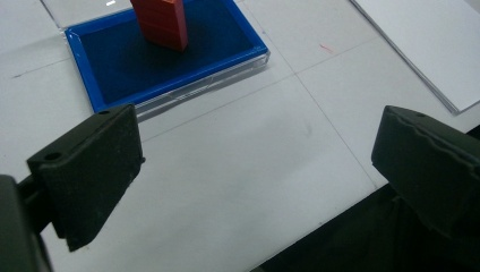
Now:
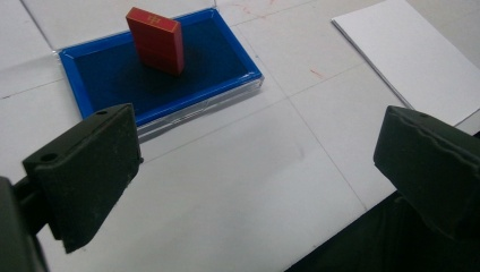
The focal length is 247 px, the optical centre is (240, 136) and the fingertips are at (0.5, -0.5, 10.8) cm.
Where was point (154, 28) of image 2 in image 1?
[156, 1]
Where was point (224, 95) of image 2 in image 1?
[229, 71]
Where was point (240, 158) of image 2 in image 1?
[246, 135]
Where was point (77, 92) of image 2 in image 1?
[83, 71]
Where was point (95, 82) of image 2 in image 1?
[100, 59]
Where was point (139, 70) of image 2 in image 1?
[143, 47]
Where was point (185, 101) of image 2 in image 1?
[189, 76]
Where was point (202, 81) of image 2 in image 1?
[206, 56]
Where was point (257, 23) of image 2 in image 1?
out of view
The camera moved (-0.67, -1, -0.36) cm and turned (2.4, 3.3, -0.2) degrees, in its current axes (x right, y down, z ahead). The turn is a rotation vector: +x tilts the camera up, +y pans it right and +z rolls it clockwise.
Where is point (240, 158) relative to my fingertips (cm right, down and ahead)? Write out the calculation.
In image 1: (246, 135)
Lens distortion: small
With the camera's turn undone = (246, 135) rotated by (-2.4, -3.3, 0.2) degrees = (232, 145)
Shift in y = 145 - 158 = -13 px
Pixels from centre = 145 - 136 = 9 px
Depth = (focal length × move down - pixels from centre × move ahead) / shift = (247 × (-1) - 9 × (-0.36)) / (-13) = (-247 - (-3.24)) / (-13) = -243.76 / (-13) = 18.8 cm
Right of the camera = (x - centre x) × depth / focal length = (240 - 240) × 18.8 / 247 = 0.0 cm
Down from the camera = (y - centre y) × depth / focal length = (158 - 136) × 18.8 / 247 = 1.7 cm
From the fingertips = (right, down, depth) - fingertips = (0.0, 1.7, 18.8) - (0.5, -0.5, 10.8) = (-0.5, 2.2, 8.0) cm
Between the fingers? no
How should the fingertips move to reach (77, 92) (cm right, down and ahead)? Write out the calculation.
In image 1: (83, 71)
Lens distortion: small
With the camera's turn undone = (83, 71) rotated by (-2.4, -3.3, 0.2) degrees = (64, 79)
Shift in x = 64 - 77 = -13 px
Pixels from centre = 64 - 240 = -176 px
Depth = (focal length × move right - pixels from centre × move ahead) / shift = (247 × (-0.67) - (-176) × (-0.36)) / (-13) = (-165.49 - 63.36) / (-13) = -228.85 / (-13) = 17.6 cm
Right of the camera ≈ -11.8 cm
Down from the camera ≈ -3.1 cm
From the fingertips = (right, down, depth) - fingertips = (-11.8, -3.1, 17.6) - (0.5, -0.5, 10.8) = (-12.3, -2.6, 6.8) cm
Between the fingers? no
